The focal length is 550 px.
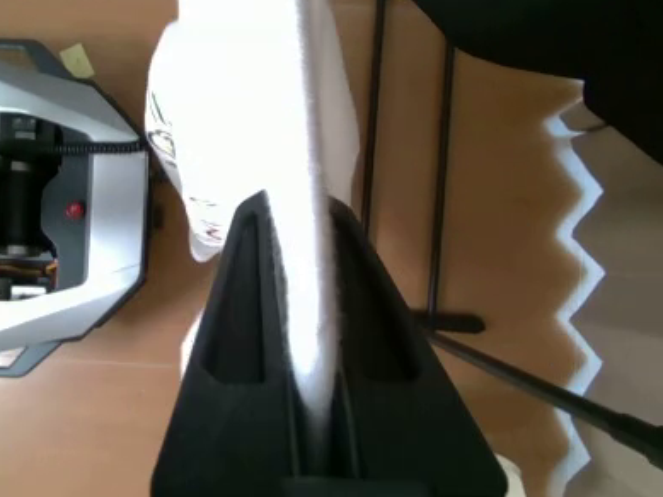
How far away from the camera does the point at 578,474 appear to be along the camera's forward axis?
4.171 ft

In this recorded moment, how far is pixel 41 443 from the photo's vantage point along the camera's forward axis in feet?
3.489

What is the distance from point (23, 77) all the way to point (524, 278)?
1046mm

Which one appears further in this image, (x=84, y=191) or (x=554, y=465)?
(x=554, y=465)

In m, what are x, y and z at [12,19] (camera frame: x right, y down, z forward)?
(-0.653, -0.473, 1.036)

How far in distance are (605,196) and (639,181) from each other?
9.3 cm

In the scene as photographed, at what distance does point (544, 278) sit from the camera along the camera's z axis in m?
1.226

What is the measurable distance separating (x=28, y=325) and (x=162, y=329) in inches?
11.31

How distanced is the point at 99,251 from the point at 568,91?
1.001 metres

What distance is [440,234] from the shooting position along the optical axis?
1.183m

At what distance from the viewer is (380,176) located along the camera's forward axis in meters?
1.173

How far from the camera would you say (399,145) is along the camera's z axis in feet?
3.855

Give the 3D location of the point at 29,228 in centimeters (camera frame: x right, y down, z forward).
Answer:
(-53.0, -3.4, 90.6)

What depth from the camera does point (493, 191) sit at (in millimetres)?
1199

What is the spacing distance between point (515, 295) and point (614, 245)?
221 millimetres

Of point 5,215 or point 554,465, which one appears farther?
point 554,465

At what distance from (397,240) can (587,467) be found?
2.100 ft

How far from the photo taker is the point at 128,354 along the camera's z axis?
1.089m

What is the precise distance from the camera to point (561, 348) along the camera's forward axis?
4.068ft

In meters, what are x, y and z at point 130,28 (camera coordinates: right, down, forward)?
(-0.413, -0.456, 1.078)
